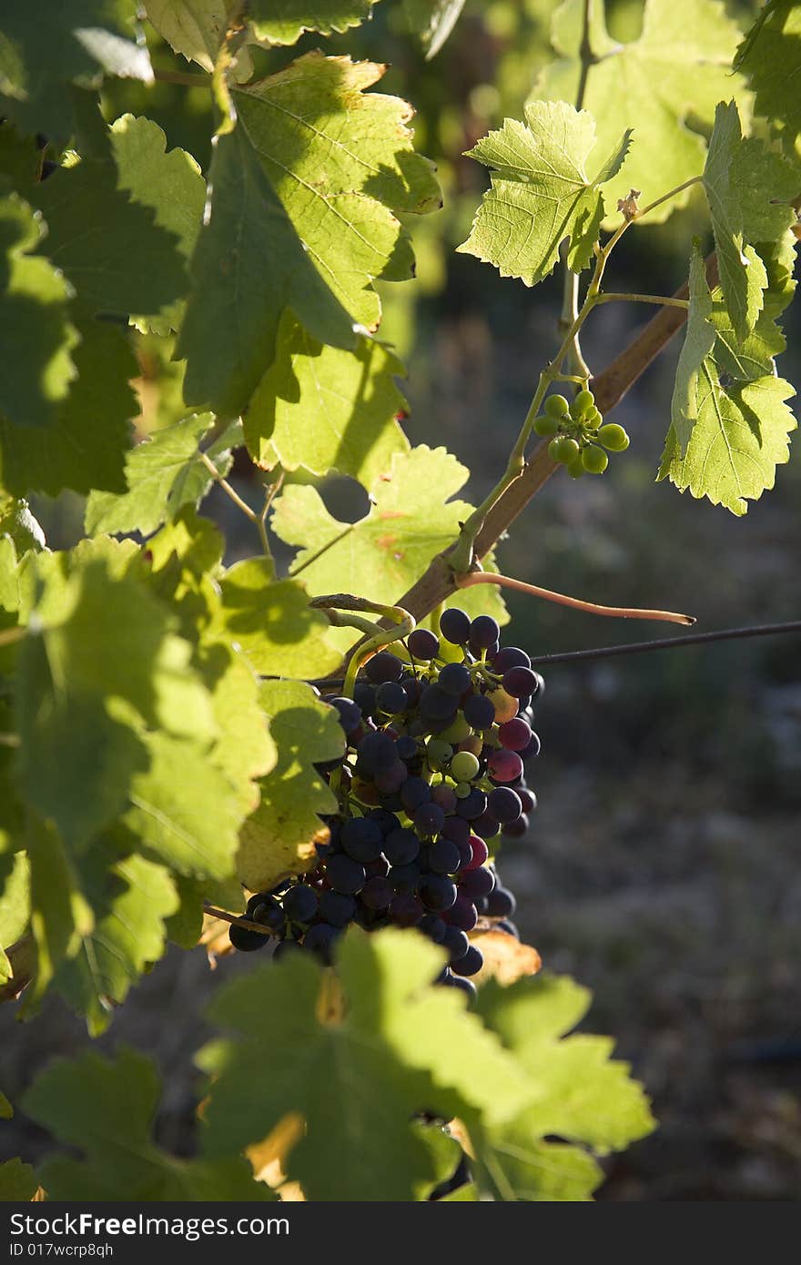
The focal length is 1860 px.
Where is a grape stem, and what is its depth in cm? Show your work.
Location: (571, 601)
Edges: (462, 576), (690, 623)
Apparent size = √((690 − 462)² + (623 − 576)²) = 233 px
True size ≈ 10.0 cm
Depth = focal length × true size ÷ apparent size = 1860 × 10.0 ÷ 233 = 79.8 cm
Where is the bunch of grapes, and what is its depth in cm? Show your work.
Location: (420, 801)
Edges: (329, 960), (496, 622)
Apparent size = √((496 − 329)² + (960 − 622)²) = 377 px
True size ≈ 15.8 cm
Depth = focal length × true size ÷ apparent size = 1860 × 15.8 ÷ 377 = 78.0 cm
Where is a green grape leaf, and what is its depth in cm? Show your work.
Location: (349, 1066)
Edges: (211, 1088), (495, 1040)
Apparent size = √((495 − 211)² + (1088 − 1040)²) = 288 px
True size ≈ 9.1 cm
Depth = focal length × true size ÷ apparent size = 1860 × 9.1 ÷ 288 = 58.8 cm
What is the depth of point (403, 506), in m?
0.88
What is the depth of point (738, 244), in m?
0.76
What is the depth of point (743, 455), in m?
0.81
